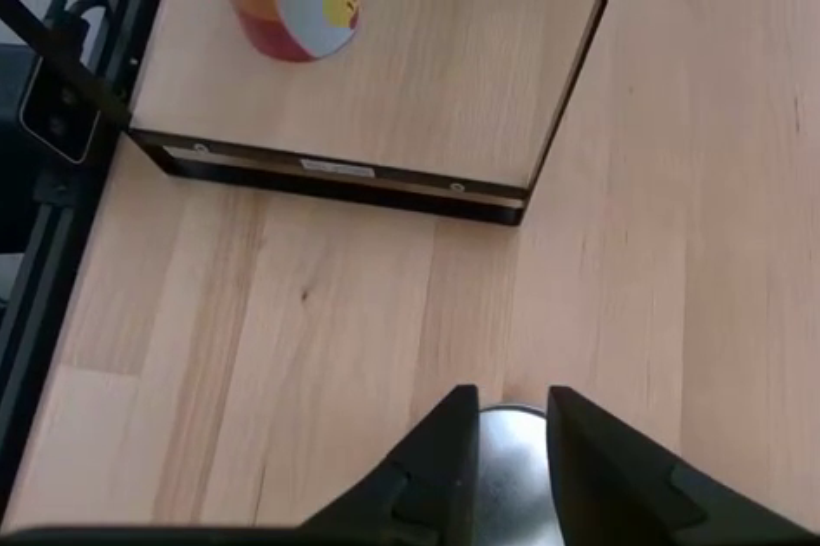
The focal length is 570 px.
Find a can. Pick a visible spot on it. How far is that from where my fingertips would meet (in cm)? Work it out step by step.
Where the fingertips would meet: at (515, 408), depth ≈ 10.9 cm
Can: at (297, 28), depth ≈ 27.1 cm
Ahead = object depth - fingertip depth = 27.1 - 10.9 = 16.2 cm
Right of the fingertips ≈ -8.9 cm
Down from the fingertips ≈ -15.5 cm
Straight-line distance = sqrt(ahead^2 + right^2 + down^2) = sqrt(16.2^2 + (-8.9)^2 + (-15.5)^2) = 24.1 cm
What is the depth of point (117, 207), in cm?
31.1
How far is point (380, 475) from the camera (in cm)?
6.6
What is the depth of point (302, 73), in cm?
28.2
